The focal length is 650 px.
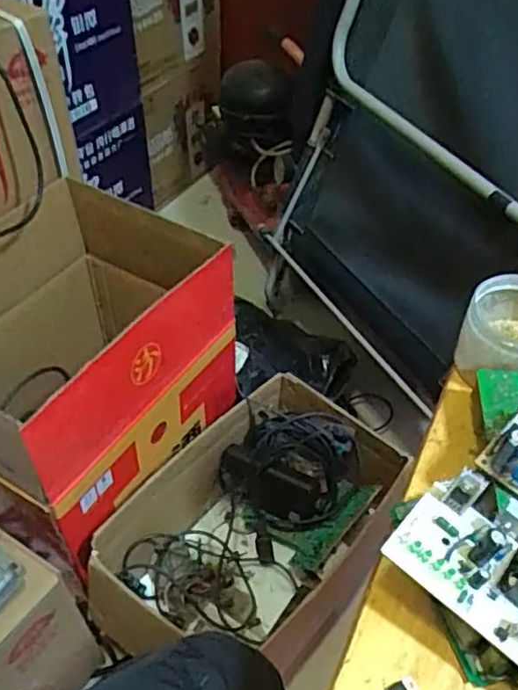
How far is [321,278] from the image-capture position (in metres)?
1.141

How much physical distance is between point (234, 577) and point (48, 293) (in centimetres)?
50.1

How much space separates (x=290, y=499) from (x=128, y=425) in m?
0.267

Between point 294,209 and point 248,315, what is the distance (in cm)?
28.2

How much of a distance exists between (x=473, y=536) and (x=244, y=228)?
46.11 inches

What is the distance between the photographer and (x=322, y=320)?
121.6 centimetres

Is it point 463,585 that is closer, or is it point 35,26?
point 463,585

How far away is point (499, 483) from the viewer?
0.413m

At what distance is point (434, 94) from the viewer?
0.894 m

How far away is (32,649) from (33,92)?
658 mm

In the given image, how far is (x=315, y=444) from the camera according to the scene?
932 millimetres

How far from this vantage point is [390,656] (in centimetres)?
37.1

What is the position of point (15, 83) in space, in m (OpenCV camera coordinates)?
(-0.292, -0.312, 0.829)

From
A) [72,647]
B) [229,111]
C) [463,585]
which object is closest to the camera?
[463,585]

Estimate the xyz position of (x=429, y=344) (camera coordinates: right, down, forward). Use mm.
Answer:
(264, -1, 998)

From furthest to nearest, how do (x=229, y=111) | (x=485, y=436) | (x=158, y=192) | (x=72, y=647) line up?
(x=158, y=192) > (x=229, y=111) > (x=72, y=647) > (x=485, y=436)

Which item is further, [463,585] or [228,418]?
[228,418]

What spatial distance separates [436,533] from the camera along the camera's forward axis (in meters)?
0.382

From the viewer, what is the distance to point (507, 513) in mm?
374

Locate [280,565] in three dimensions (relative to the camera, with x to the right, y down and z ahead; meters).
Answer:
(0.032, 0.328, 0.945)

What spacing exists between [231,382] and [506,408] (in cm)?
63.3

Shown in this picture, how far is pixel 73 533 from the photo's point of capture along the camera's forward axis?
79.4 centimetres

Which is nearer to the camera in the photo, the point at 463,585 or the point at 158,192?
the point at 463,585
